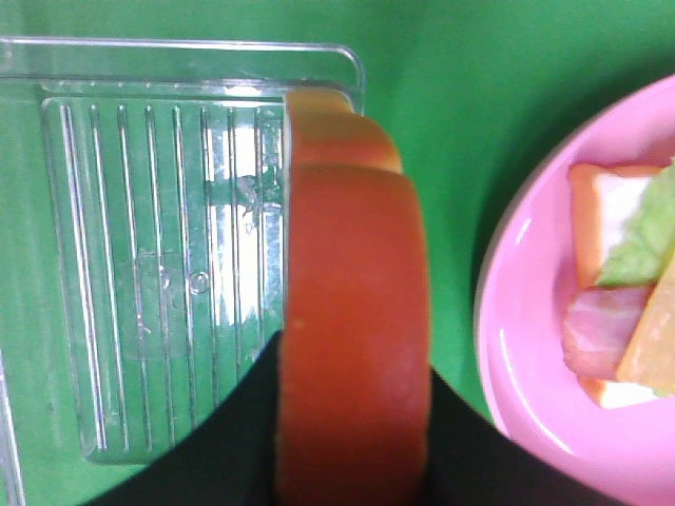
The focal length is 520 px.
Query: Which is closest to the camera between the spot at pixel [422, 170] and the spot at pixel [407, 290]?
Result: the spot at pixel [407, 290]
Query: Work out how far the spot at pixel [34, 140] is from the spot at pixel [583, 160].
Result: 22.7 centimeters
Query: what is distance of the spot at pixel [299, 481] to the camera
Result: 6.5 centimeters
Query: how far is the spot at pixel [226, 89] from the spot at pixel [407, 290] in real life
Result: 16.9 centimeters
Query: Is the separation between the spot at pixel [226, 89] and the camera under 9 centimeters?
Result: no
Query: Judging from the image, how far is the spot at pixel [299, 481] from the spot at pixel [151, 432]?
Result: 21.4 centimeters
